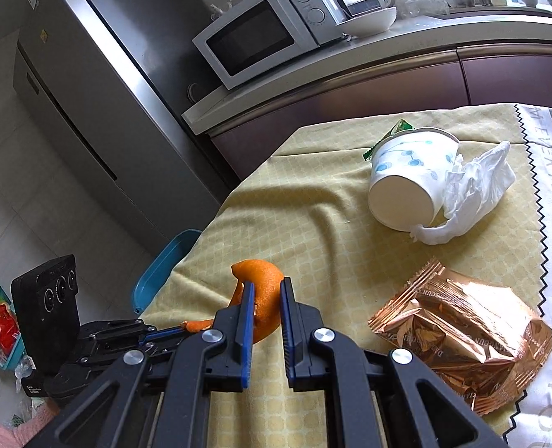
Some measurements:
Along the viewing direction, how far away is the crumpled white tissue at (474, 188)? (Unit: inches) About 5.0 in.
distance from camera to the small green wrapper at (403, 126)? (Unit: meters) About 0.203 m.
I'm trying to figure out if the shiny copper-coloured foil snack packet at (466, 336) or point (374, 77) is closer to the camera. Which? The shiny copper-coloured foil snack packet at (466, 336).
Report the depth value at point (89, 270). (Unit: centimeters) About 117.1 cm.
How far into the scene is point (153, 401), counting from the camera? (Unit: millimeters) About 59 mm.
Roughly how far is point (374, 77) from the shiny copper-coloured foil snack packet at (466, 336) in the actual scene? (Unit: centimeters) About 52.1 cm.
